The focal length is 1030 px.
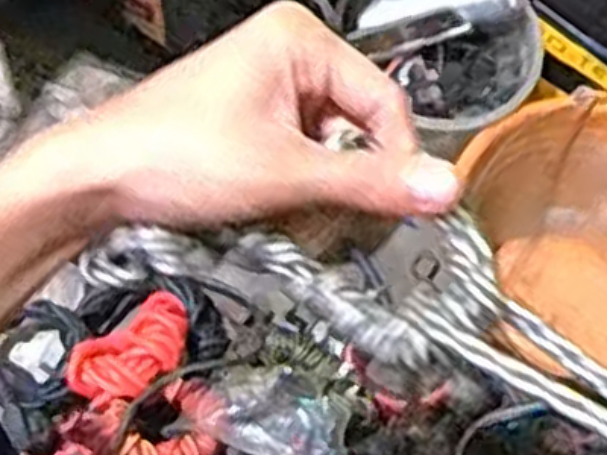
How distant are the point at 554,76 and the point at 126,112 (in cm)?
58.3

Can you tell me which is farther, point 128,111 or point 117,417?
point 117,417

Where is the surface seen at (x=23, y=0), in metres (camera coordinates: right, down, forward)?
(-0.287, -0.232, 1.056)

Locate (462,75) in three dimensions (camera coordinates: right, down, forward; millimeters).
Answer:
(130, -126, 872)

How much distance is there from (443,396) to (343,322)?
1.748 feet

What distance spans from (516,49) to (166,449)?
43.6 cm

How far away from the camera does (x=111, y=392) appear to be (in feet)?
2.594

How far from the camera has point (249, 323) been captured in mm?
897

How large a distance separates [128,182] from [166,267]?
0.037 meters

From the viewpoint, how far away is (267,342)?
83.2cm

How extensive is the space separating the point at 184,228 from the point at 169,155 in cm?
2.6

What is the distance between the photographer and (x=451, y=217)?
33.5cm

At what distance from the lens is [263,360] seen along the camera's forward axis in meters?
0.825

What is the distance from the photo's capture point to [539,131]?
33.44 inches

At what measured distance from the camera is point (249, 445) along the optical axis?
79.4cm

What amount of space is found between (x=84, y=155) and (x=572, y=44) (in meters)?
0.641

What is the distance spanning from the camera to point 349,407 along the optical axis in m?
0.811

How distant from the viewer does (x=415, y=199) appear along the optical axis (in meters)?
0.332

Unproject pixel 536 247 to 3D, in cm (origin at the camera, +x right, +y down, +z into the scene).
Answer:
(21.7, 2.0, 98.1)
